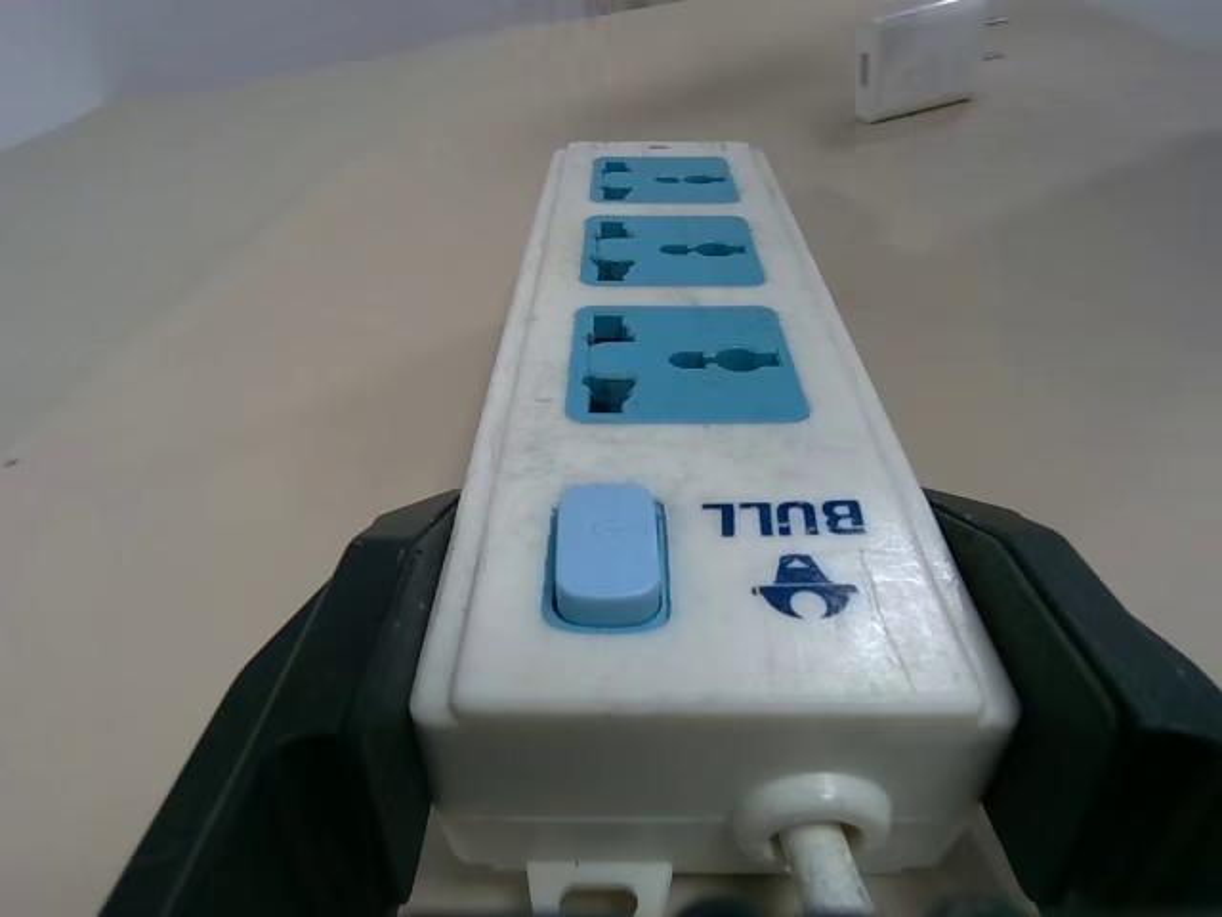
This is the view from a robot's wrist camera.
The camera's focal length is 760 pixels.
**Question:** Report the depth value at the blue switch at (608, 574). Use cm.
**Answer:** About 7.2 cm.

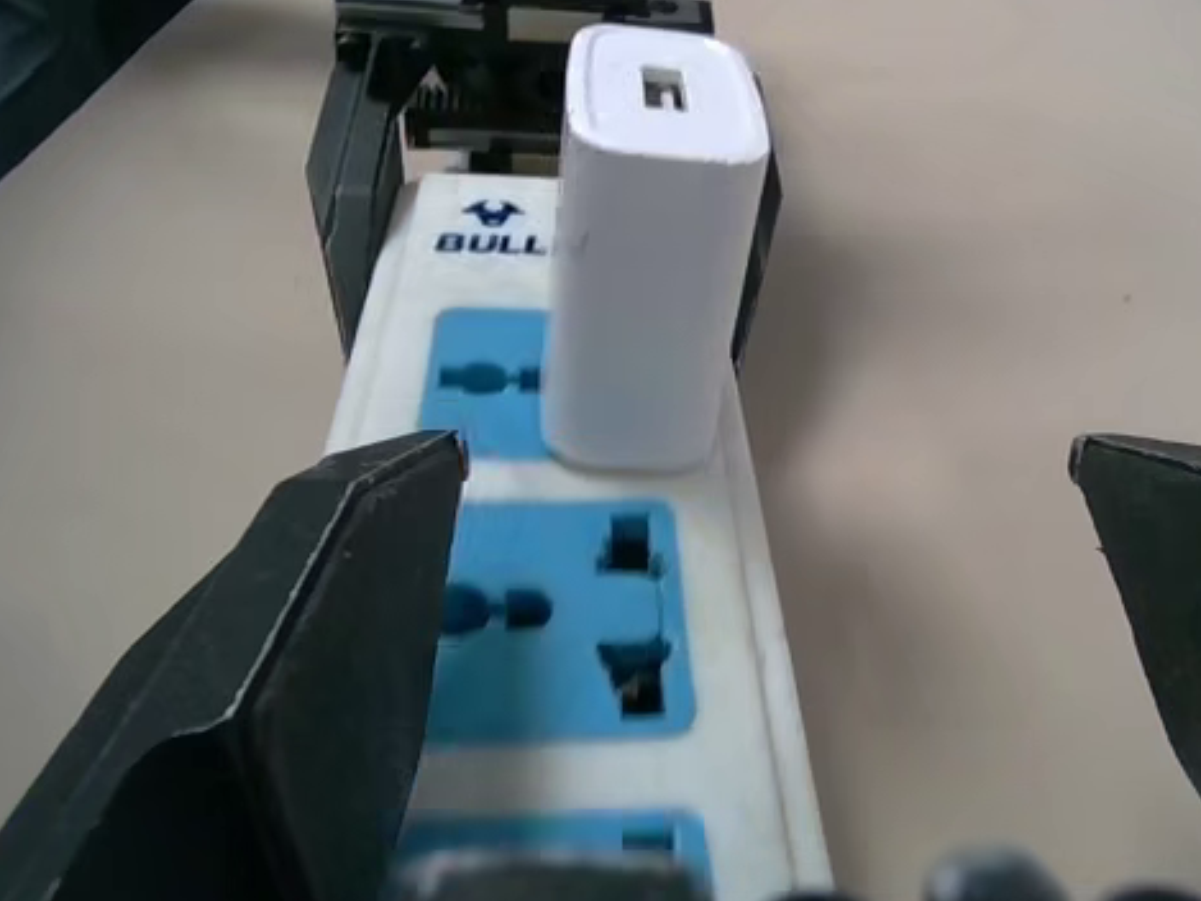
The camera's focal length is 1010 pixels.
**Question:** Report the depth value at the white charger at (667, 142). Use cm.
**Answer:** About 11.0 cm.

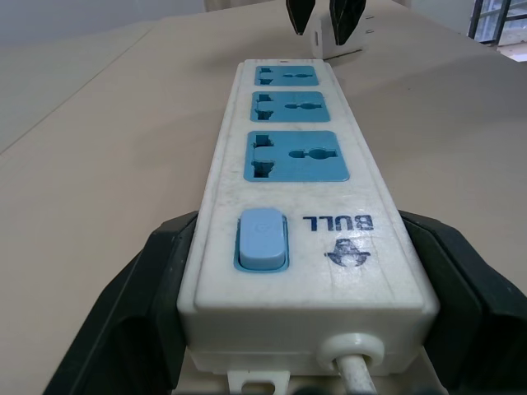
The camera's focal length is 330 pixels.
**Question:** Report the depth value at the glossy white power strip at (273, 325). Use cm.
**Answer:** About 6.8 cm.

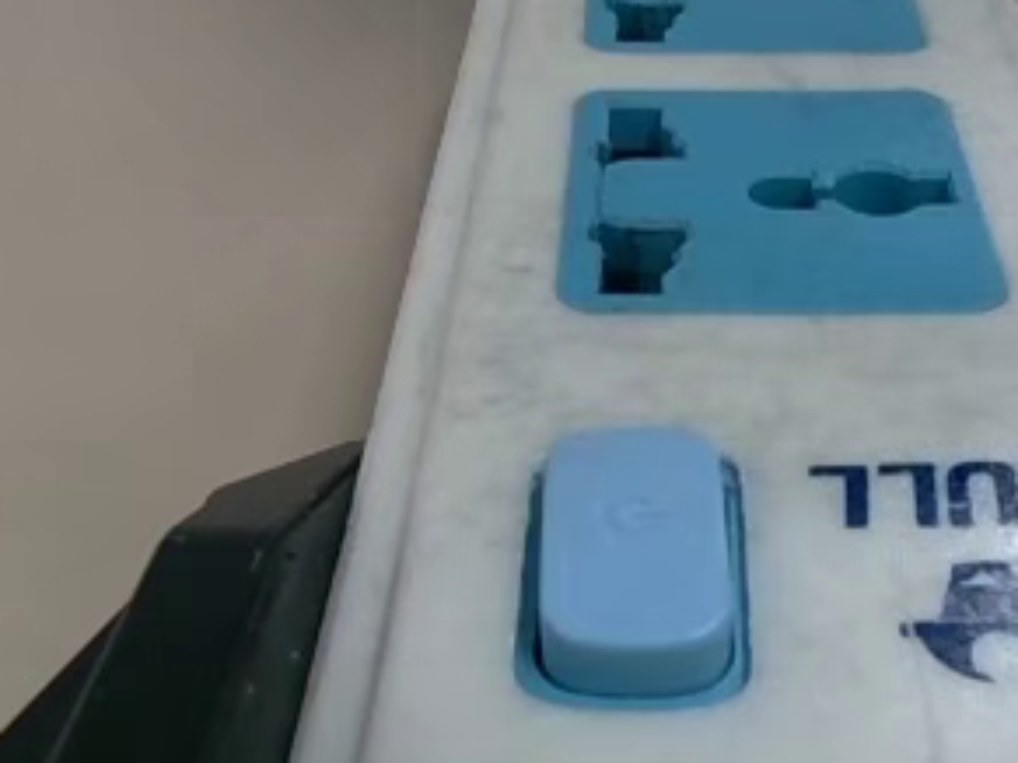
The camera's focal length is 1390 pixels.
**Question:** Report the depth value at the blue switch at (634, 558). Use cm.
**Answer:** About 7.5 cm.

